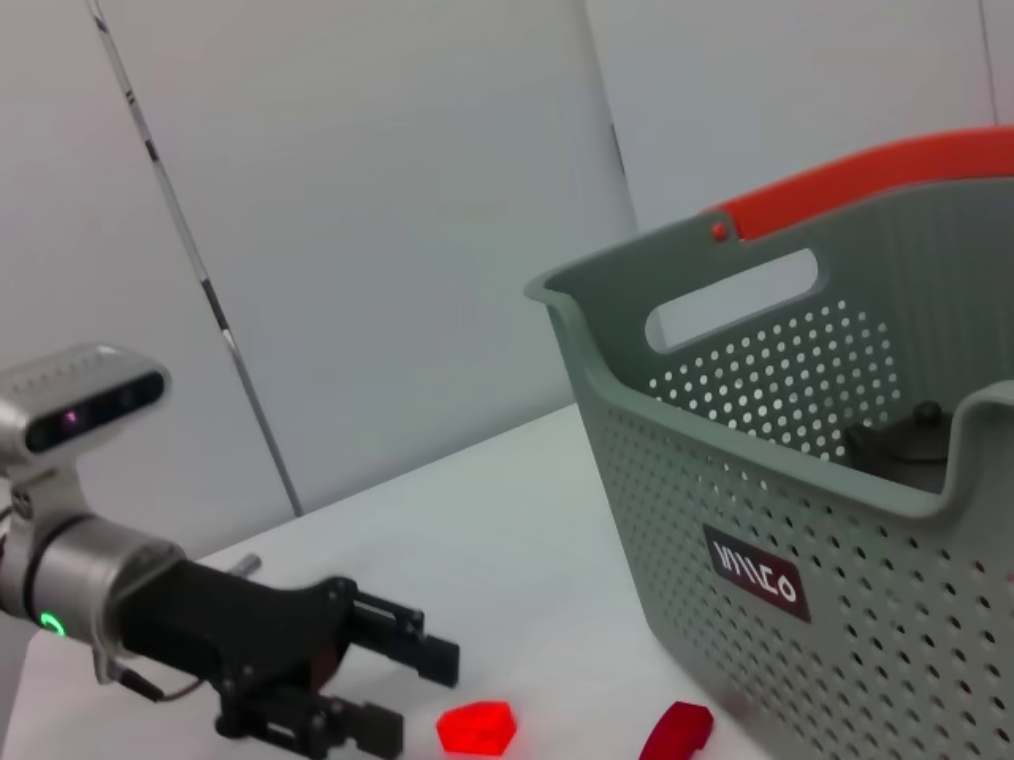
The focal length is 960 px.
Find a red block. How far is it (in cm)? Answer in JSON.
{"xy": [484, 727], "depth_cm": 46.2}
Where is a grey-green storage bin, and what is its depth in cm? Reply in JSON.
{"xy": [846, 621], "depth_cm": 29.9}
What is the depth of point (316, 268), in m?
0.820
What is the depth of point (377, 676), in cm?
55.5
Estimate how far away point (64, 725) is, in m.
0.614
